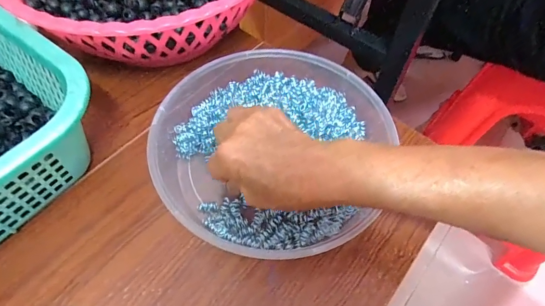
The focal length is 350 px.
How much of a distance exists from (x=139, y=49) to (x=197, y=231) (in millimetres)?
200

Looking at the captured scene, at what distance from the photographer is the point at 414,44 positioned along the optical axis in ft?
1.554

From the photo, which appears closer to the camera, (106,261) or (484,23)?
(106,261)

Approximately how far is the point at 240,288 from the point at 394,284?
129 millimetres

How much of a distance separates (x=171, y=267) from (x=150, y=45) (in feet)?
0.713

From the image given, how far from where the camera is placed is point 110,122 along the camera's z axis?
0.388 meters

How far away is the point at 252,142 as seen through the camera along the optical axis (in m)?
0.248

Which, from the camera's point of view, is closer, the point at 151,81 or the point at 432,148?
the point at 432,148

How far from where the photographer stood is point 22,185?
0.892 feet

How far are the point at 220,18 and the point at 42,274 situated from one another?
29.1cm

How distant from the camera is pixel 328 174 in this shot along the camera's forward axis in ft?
0.768

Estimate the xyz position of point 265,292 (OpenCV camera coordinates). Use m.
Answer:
(-0.006, 0.116, 0.287)

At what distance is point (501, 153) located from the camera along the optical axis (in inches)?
9.27

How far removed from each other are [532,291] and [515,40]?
58.9cm

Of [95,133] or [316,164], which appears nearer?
[316,164]

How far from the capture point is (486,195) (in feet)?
0.710

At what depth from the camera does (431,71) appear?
1144mm

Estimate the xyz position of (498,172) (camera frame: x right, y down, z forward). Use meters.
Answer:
(0.146, 0.012, 0.224)

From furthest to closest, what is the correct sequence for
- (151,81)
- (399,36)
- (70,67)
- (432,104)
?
(432,104), (399,36), (151,81), (70,67)

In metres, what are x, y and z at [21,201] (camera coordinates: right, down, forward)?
(-0.206, 0.040, 0.285)

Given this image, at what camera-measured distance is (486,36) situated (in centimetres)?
58.8

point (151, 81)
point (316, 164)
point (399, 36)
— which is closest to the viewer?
point (316, 164)

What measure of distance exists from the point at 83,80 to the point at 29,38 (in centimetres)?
8.2
